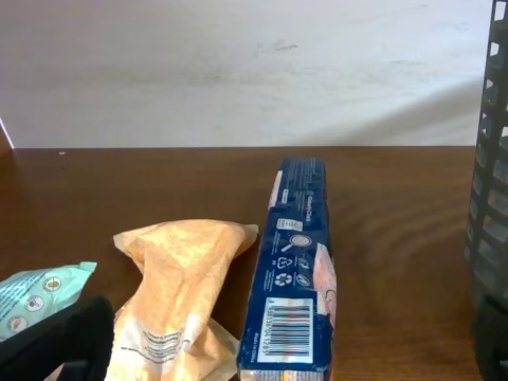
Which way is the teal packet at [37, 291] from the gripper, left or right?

Hmm, left.

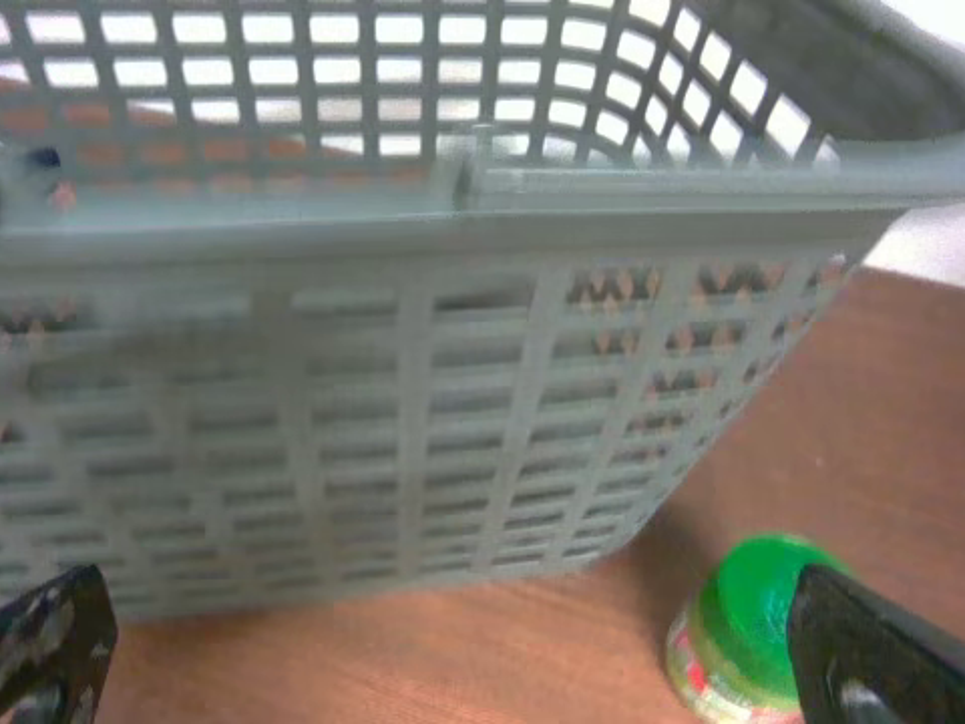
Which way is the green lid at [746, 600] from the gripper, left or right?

Hmm, right.

